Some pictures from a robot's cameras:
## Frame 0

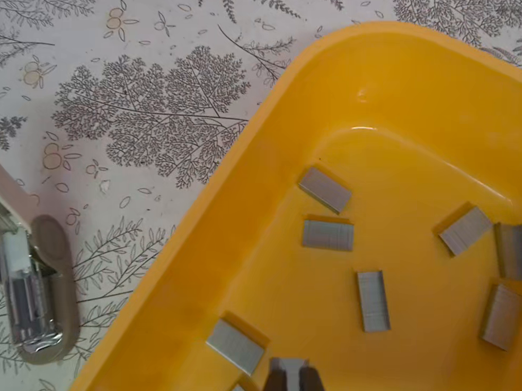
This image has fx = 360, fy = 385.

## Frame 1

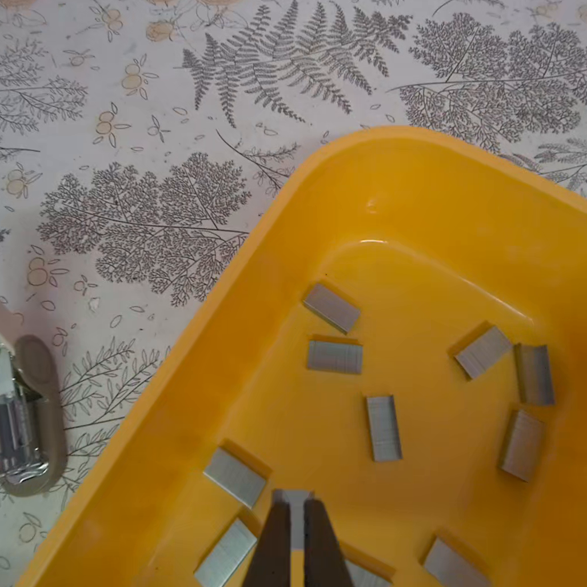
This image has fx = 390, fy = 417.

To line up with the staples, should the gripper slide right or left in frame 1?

right

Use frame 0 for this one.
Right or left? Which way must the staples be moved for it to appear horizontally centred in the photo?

left

